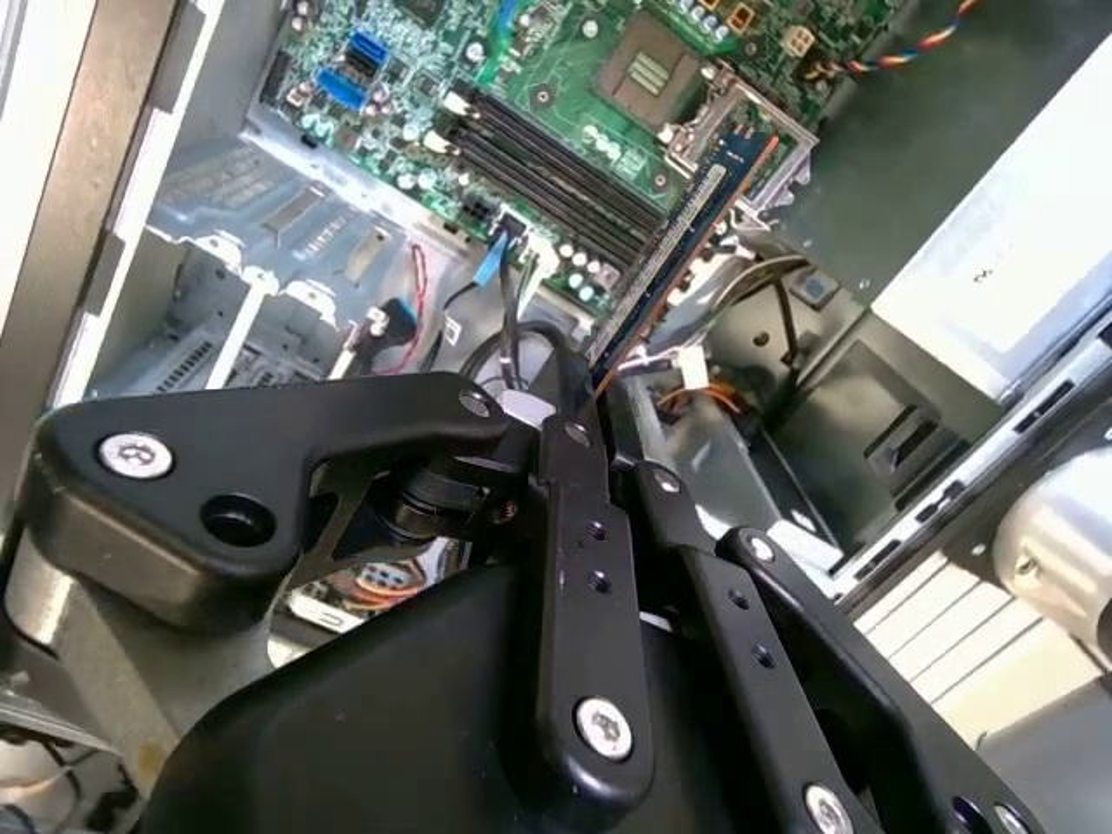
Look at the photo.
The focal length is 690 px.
What would you say the width of the processor chip located at 650,73 is?
about 4.3 centimetres
If I'm looking through this camera, how far away is the green motherboard located at 588,82?
about 34.5 centimetres
